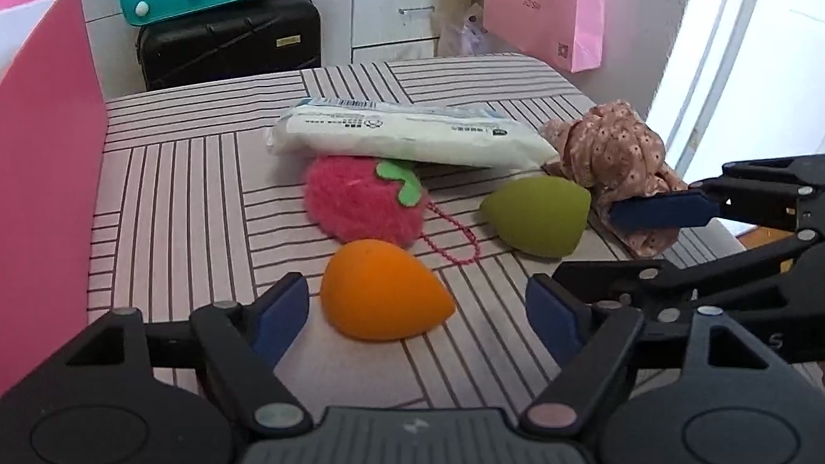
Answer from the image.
Across the image, toward the orange egg-shaped sponge, which way does the pink box at <20, 195> need to go? Left or right?

right

The pink box at <20, 195> stays where it is. Does the orange egg-shaped sponge need to move up or down in the image to get there?

up

Is the orange egg-shaped sponge narrower than 0.9in or not?

no

